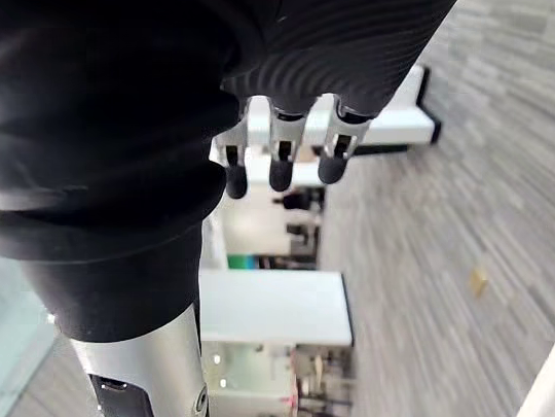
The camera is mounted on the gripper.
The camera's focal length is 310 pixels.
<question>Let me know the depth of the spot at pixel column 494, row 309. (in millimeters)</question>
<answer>Maybe 1001 mm.</answer>
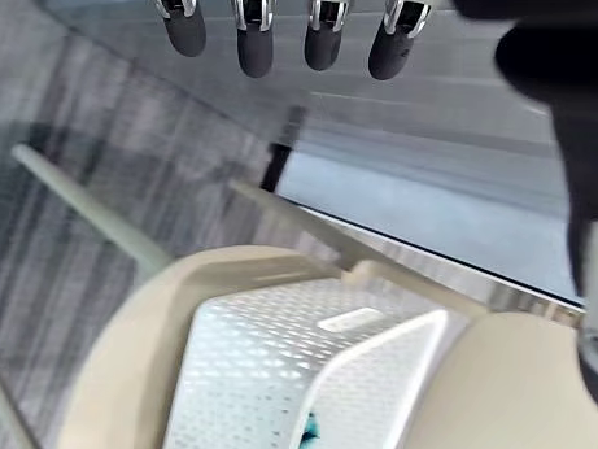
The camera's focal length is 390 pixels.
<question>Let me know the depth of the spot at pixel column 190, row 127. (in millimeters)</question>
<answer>Maybe 770 mm.</answer>
